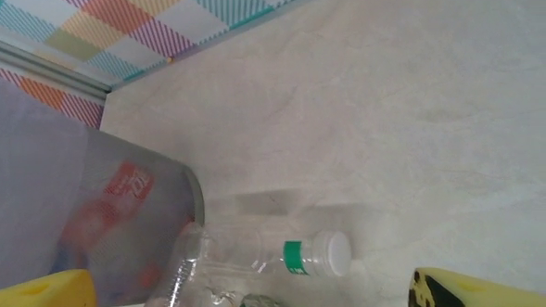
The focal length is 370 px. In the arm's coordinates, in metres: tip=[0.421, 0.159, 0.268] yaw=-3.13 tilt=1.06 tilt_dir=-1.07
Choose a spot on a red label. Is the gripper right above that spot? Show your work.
Red label: pixel (125, 182)
Spot straight below the gripper: (473, 301)
Error right in the image ≈ -0.304 m
Error up in the image ≈ 0.136 m
Image right, in the arm's axes = (cos(yaw), sin(yaw)) = (cos(-3.13), sin(-3.13)) = (-1.000, -0.012)
Image up, in the arm's axes = (-sin(yaw), cos(yaw)) = (0.012, -1.000)
Move = error right × image right + error up × image up = -0.304 × (-1.000, -0.012) + 0.136 × (0.012, -1.000) = (0.306, -0.132) m
Goal = tip + move = (0.421, 0.159) + (0.306, -0.132) = (0.727, 0.027) m
Length of the move = √(0.306² + (-0.132)²) = 0.333 m
Lined up (within 0.02 m)? 0.333 ≥ 0.02, so no
